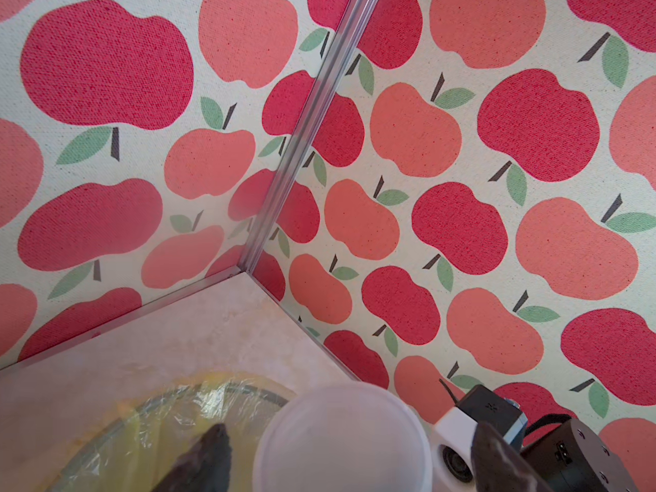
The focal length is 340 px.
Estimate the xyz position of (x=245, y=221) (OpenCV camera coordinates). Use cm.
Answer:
(-18.9, -5.5, 80.8)

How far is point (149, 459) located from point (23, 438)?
0.986 feet

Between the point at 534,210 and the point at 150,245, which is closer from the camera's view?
the point at 534,210

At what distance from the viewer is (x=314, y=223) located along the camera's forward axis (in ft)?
2.61

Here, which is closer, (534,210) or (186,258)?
(534,210)

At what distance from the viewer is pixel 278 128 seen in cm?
69.3

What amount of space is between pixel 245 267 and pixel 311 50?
0.51 meters

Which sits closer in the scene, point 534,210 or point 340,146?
point 534,210

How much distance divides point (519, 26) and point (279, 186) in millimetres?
536

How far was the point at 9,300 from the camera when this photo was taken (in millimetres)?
460

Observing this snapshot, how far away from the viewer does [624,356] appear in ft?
1.78

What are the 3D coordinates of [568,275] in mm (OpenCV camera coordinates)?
(419, 48, 555)

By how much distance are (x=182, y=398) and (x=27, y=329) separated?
37.9 centimetres

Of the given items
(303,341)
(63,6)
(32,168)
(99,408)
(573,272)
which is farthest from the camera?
(303,341)

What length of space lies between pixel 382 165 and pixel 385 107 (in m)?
0.10

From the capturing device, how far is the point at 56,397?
490 mm

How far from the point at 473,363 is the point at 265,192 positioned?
22.82 inches

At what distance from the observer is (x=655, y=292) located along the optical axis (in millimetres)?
500

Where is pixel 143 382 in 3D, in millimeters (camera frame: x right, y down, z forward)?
(-289, 202, 555)

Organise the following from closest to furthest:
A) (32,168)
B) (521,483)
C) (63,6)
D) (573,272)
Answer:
(521,483)
(63,6)
(32,168)
(573,272)

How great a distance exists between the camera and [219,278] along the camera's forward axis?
2.719ft

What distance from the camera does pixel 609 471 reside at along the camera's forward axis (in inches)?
7.86

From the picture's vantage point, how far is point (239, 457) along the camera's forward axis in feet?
0.98
